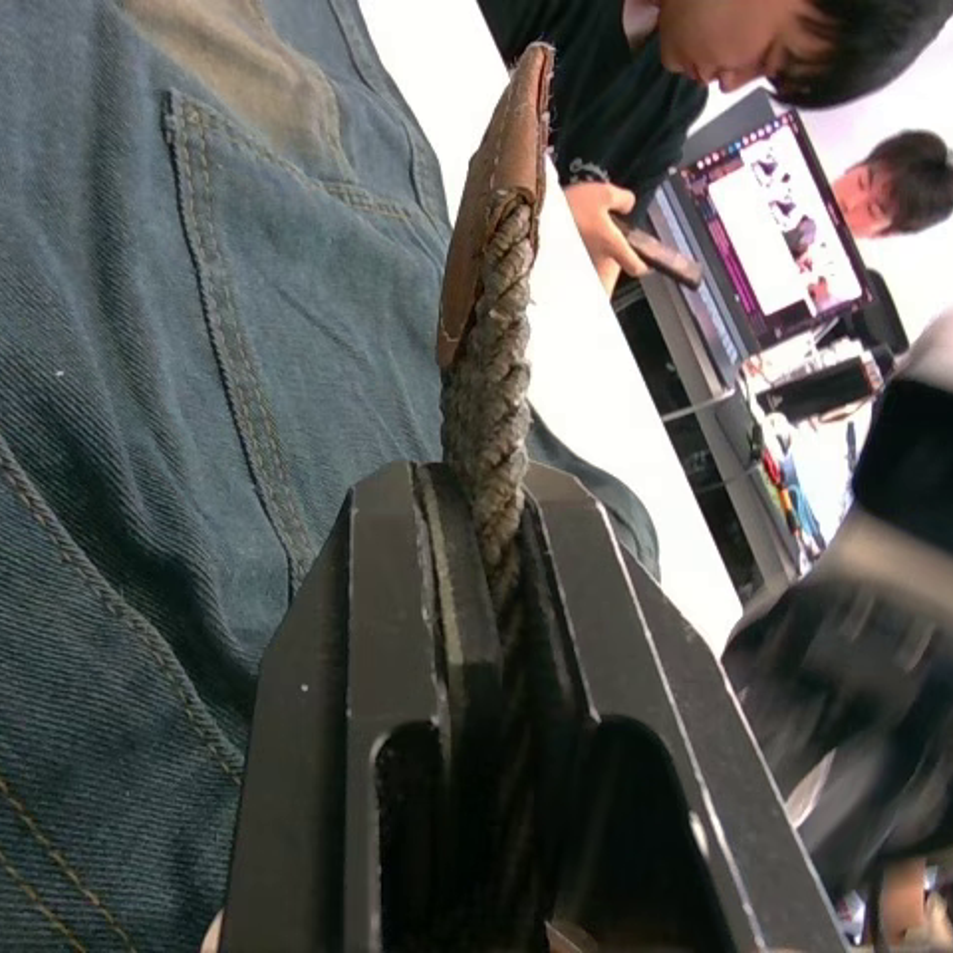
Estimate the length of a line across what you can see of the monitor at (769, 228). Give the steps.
Real span ~ 34.0 cm
Edge pixels: (731, 141), (813, 325)
Span in the image = sqrt((813 - 731)**2 + (325 - 141)**2) = 201 px
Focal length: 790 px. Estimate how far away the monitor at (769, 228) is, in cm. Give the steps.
Distance from the camera = focal length * real span / span in the image = 790 * 34.0 / 201 = 133.6 cm
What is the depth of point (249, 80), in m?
0.26
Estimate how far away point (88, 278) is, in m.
0.17
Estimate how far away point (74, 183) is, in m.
0.18
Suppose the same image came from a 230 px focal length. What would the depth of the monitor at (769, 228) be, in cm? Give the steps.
Distance from the camera = focal length * real span / span in the image = 230 * 34.0 / 201 = 38.9 cm
